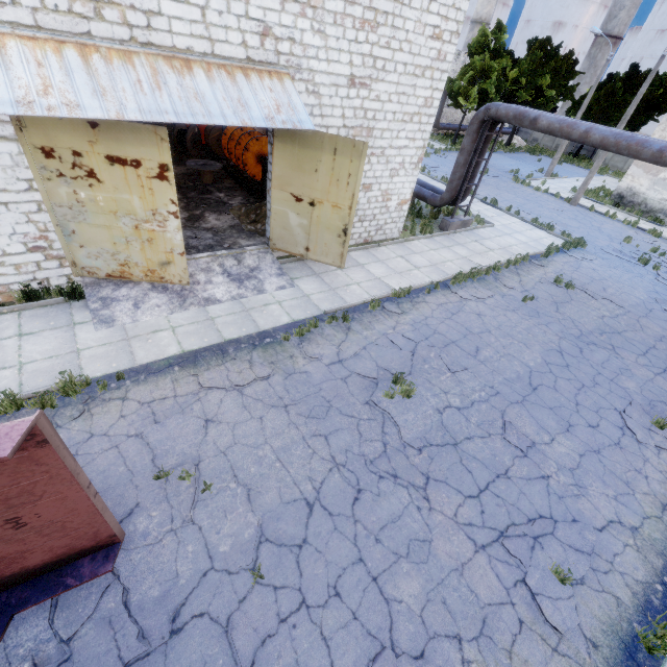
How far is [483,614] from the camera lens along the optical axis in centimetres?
496

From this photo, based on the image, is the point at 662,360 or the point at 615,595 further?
the point at 662,360

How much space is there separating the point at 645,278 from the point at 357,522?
1861 centimetres

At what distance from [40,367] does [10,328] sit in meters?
1.65

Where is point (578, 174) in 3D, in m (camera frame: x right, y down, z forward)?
(25.55, -16.55, 34.72)

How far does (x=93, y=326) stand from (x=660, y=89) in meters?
61.3

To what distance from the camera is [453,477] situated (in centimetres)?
656

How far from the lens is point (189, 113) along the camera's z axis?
6891 mm

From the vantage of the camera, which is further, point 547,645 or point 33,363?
point 33,363

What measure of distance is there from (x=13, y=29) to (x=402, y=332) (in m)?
10.2

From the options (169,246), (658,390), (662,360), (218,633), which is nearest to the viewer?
(218,633)

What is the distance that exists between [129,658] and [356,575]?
9.89ft

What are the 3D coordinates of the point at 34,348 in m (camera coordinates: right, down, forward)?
(-6.62, 0.34, 7.39)

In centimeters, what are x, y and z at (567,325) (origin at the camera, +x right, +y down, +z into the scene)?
(811, -27, 1155)

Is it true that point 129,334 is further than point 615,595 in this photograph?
Yes

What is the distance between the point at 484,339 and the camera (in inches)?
402

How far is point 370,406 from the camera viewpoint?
758 cm

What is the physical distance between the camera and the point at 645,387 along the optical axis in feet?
31.6

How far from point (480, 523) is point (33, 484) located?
651 cm

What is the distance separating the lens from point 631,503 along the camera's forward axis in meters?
6.71

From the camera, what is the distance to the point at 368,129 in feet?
36.2

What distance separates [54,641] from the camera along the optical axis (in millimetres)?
4078

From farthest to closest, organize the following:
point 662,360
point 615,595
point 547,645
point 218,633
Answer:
point 662,360 > point 615,595 > point 547,645 > point 218,633
